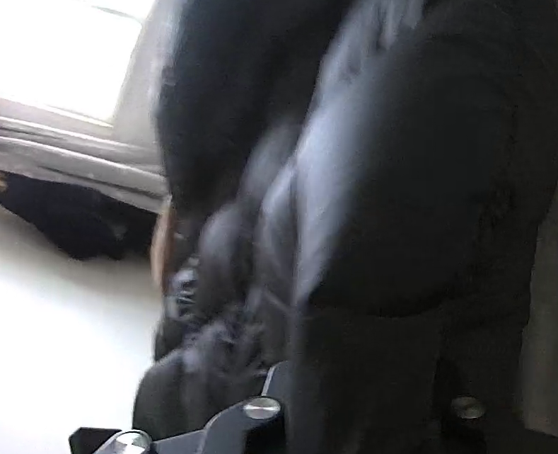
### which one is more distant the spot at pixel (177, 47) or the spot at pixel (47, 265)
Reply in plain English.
That's the spot at pixel (47, 265).

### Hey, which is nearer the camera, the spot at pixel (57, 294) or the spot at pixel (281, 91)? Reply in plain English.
The nearer one is the spot at pixel (281, 91).

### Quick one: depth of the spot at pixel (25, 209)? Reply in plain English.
Around 216 cm.

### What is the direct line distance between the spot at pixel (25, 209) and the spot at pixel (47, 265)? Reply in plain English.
About 35 cm.

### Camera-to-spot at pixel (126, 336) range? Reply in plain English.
Its depth is about 192 cm.

